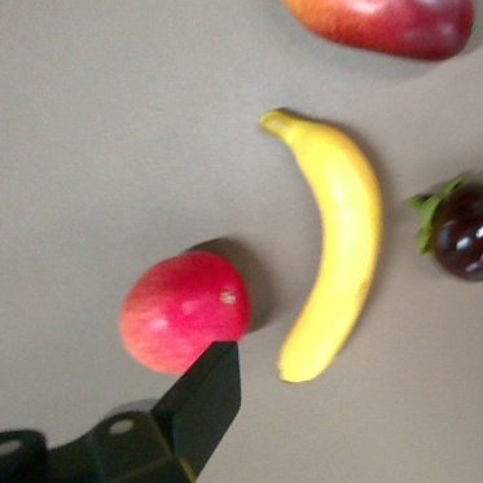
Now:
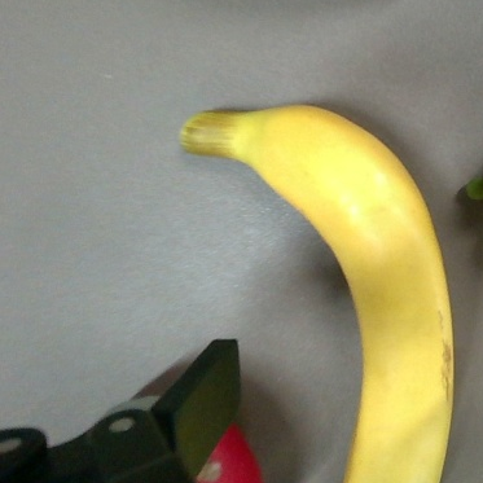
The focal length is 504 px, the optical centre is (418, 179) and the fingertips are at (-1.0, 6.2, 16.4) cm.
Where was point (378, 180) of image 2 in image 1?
[358, 185]
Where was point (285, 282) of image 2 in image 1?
[292, 215]
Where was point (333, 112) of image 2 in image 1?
[348, 135]
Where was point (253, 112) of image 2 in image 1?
[303, 121]
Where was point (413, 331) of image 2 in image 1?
[349, 269]
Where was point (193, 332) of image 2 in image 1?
[234, 223]
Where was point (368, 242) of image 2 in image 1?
[341, 217]
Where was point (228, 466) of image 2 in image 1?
[237, 298]
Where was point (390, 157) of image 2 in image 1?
[370, 173]
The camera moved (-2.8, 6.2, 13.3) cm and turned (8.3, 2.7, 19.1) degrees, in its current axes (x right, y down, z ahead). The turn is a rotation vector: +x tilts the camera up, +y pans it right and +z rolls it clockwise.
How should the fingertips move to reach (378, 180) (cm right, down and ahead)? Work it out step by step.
Match in image 1: (358, 185)
Lens distortion: small
With the camera's turn undone = (358, 185) rotated by (-8.3, -2.7, -19.1) degrees = (351, 281)
Shift in y = 281 - 180 = 101 px
Pixels from centre = 281 - 179 = 102 px
Depth = (focal length * move down - pixels from centre * move ahead) / shift = (504 * 6.2 - 102 * 13.3) / 101 = (3124.8 - 1356.6) / 101 = 1768.2 / 101 = 17.5 cm
Right of the camera = (x - centre x) * depth / focal length = (378 - 418) * 17.5 / 504 = -1.4 cm
Down from the camera = (y - centre y) * depth / focal length = (180 - 179) * 17.5 / 504 = 0.0 cm
From the fingertips = (right, down, depth) - fingertips = (-1.4, 0.0, 17.5) - (-1.0, 6.2, 16.4) = (-0.4, -6.2, 1.1) cm
Between the fingers? no
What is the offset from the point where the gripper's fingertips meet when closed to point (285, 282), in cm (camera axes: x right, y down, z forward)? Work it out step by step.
Match in image 1: (292, 215)
Lens distortion: small
With the camera's turn undone = (292, 215) rotated by (-8.3, -2.7, -19.1) degrees = (295, 335)
Shift in y = 335 - 282 = 53 px
Pixels from centre = 335 - 179 = 156 px
Depth = (focal length * move down - pixels from centre * move ahead) / shift = (504 * 6.2 - 156 * 13.3) / 53 = (3124.8 - 2074.8) / 53 = 1050 / 53 = 19.8 cm
Right of the camera = (x - centre x) * depth / focal length = (285 - 418) * 19.8 / 504 = -5.2 cm
Down from the camera = (y - centre y) * depth / focal length = (282 - 179) * 19.8 / 504 = 4.0 cm
From the fingertips = (right, down, depth) - fingertips = (-5.2, 4.0, 19.8) - (-1.0, 6.2, 16.4) = (-4.2, -2.2, 3.4) cm
Between the fingers? no
